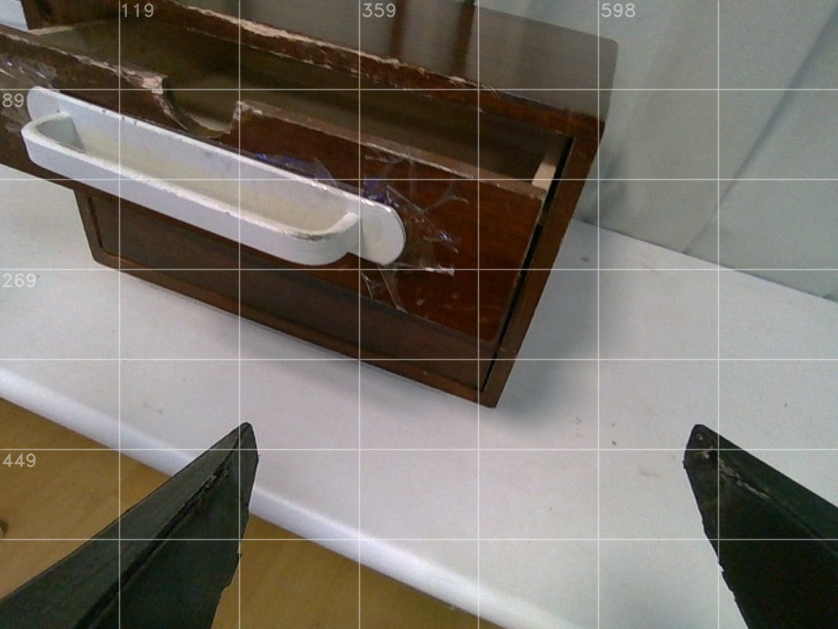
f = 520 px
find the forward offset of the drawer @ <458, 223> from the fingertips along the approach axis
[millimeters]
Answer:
136 millimeters
